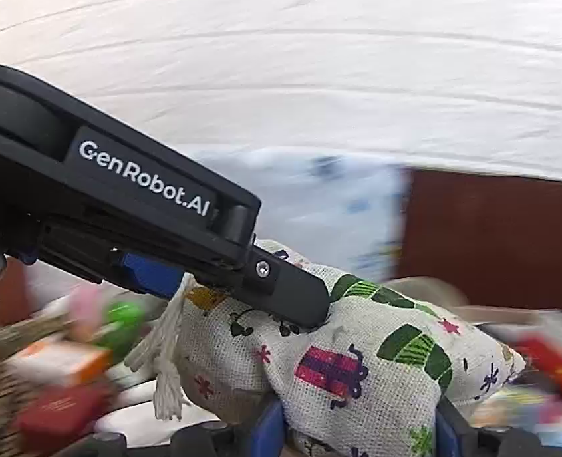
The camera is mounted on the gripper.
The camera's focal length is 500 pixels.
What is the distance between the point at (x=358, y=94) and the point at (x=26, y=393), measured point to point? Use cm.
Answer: 53.5 centimetres.
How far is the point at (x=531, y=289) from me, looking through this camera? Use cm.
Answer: 51.7 centimetres.
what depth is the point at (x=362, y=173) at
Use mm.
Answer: 570 millimetres.
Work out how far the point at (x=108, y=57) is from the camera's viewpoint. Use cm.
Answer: 69.3 centimetres.
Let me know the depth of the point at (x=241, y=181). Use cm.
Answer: 62.1 centimetres.
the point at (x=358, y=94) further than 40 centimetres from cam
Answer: Yep.
